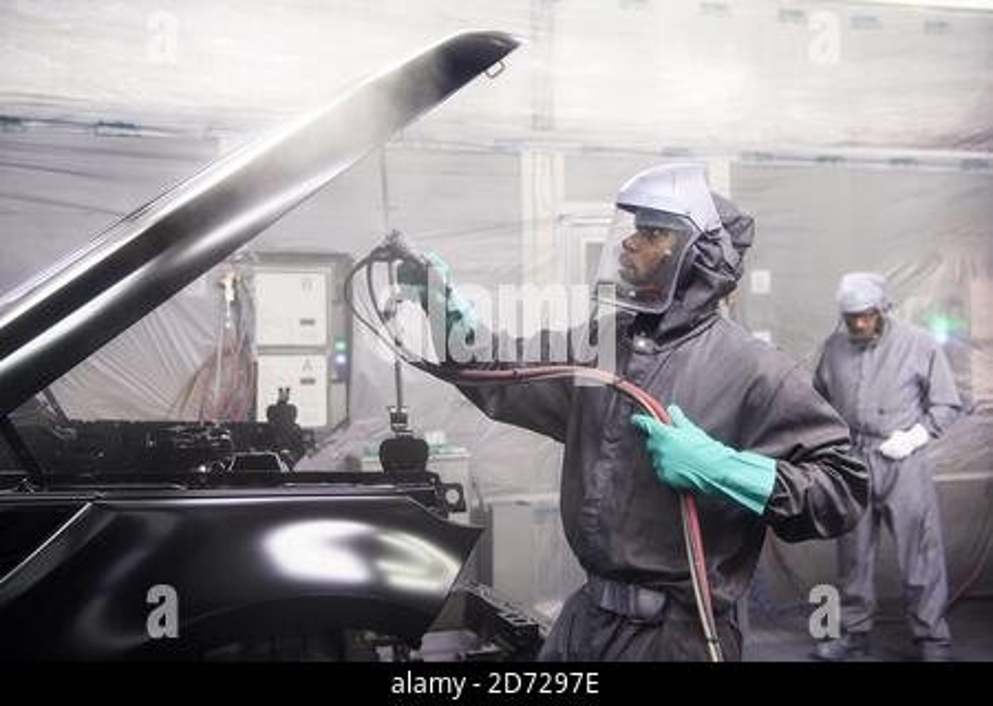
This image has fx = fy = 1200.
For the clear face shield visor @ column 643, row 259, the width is 0.7 ft.
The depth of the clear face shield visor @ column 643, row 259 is 8.4 ft.
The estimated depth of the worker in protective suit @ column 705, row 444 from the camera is 7.6 ft.
